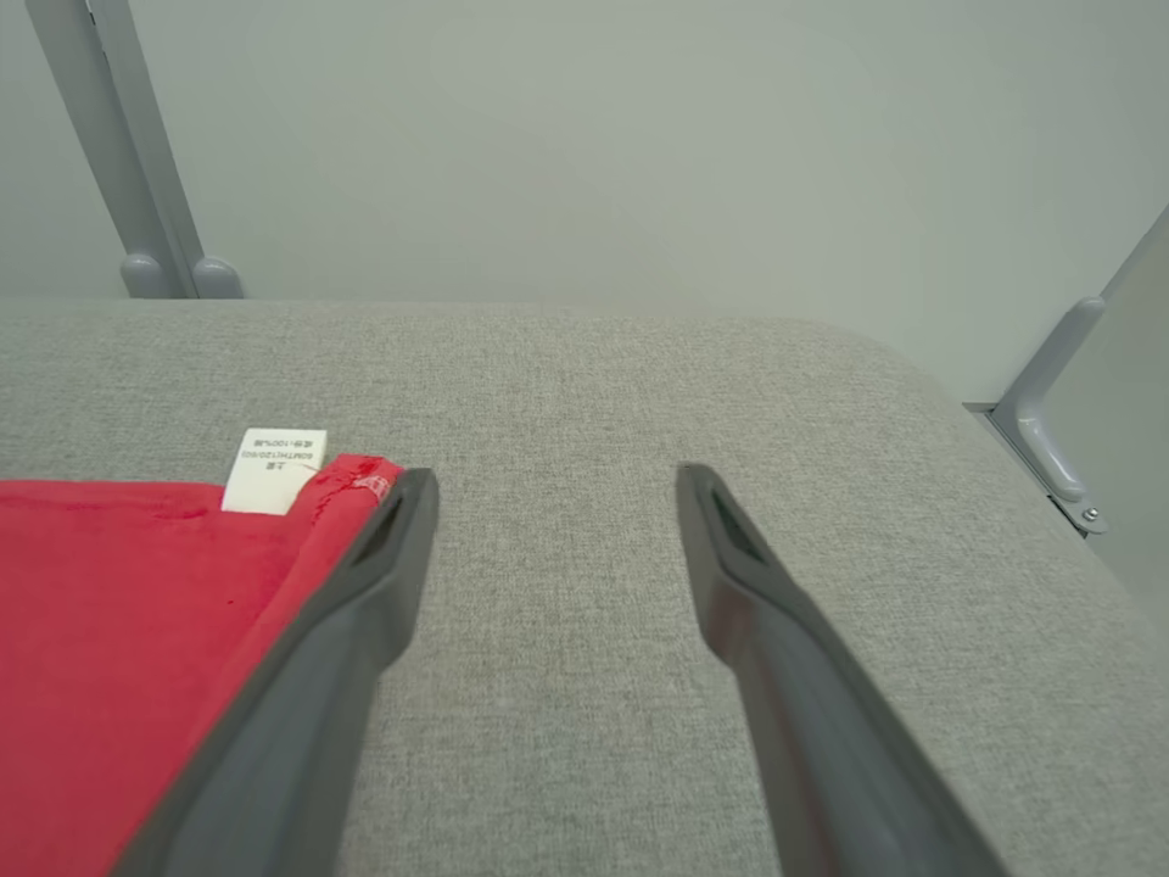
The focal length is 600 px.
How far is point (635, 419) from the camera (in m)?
0.257
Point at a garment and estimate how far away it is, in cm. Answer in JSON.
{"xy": [16, 629], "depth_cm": 15.6}
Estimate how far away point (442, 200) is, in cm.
55.0
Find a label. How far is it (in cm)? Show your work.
Position in the image: (275, 467)
Opposite edges: (233, 467), (314, 473)
Apparent size = √((314 − 233)² + (473 − 467)²) = 81 px
Actual size ≈ 2.8 cm
Depth = focal length × actual size / apparent size = 600 × 2.8 / 81 = 20.7 cm
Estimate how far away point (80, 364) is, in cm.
25.1
